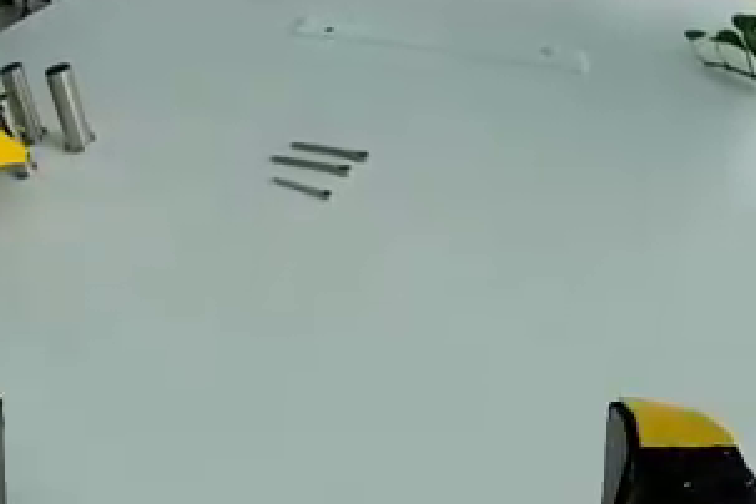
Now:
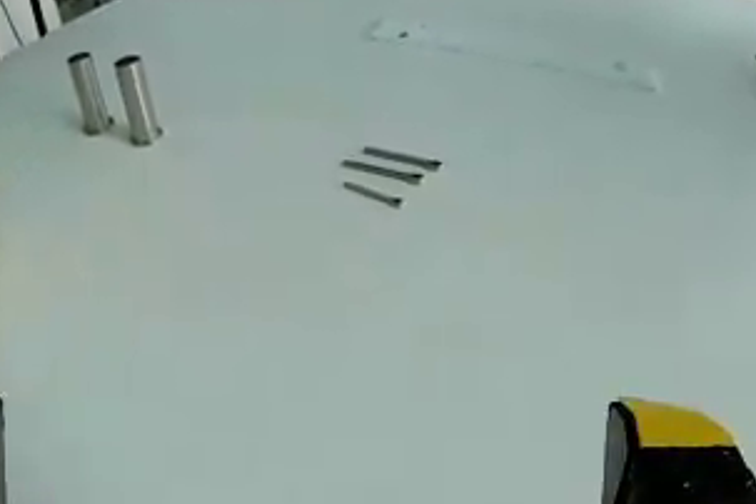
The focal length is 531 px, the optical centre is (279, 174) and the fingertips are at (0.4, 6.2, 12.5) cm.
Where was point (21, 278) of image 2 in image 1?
out of view
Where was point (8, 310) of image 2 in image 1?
out of view
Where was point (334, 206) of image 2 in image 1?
[268, 204]
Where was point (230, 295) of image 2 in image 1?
[170, 295]
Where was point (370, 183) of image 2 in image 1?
[299, 177]
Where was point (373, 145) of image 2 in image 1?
[301, 140]
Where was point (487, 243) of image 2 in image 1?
[419, 231]
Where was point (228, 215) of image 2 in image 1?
[163, 217]
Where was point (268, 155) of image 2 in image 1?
[199, 156]
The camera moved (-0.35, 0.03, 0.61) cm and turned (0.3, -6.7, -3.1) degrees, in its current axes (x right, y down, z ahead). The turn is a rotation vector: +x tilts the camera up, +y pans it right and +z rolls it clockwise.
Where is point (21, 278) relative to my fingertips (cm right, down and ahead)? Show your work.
Same point in image 1: out of view, so can't triangulate
Depth by eye ≈ 27.5 cm
Right of the camera ≈ -14.8 cm
Down from the camera ≈ 6.0 cm
From the fingertips = (right, down, depth) - fingertips = (-14.8, 6.0, 27.5) - (0.4, 6.2, 12.5) = (-15.2, -0.2, 15.0) cm
Between the fingers? no
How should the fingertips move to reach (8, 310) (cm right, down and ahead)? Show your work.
Same point in image 1: out of view, so can't triangulate
Depth by eye ≈ 25.4 cm
Right of the camera ≈ -14.7 cm
Down from the camera ≈ 7.4 cm
From the fingertips = (right, down, depth) - fingertips = (-14.7, 7.4, 25.4) - (0.4, 6.2, 12.5) = (-15.1, 1.2, 12.9) cm
Between the fingers? no
